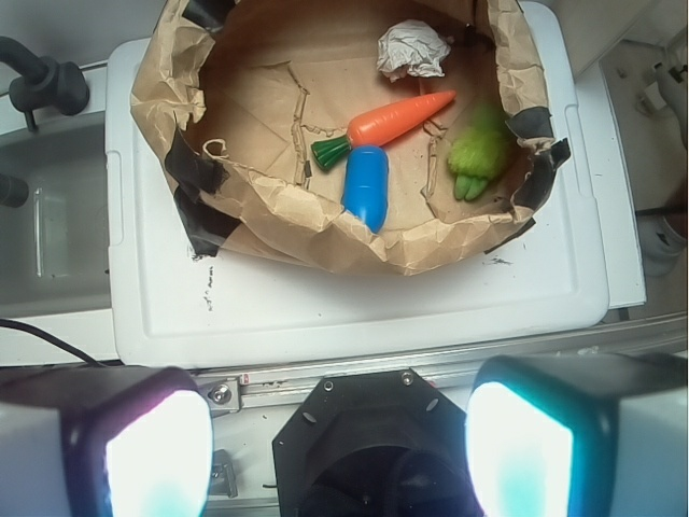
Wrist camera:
From the camera, how far is the spot at [531, 89]?
around 0.196 m
Does this frame include the white lid? Return a boolean.
true
How far off is the spot at [426, 217] from whoever took this picture?
around 0.289 m
What's the camera depth reading for the white paper?
around 0.270 m
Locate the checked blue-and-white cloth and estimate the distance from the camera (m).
no checked blue-and-white cloth in view
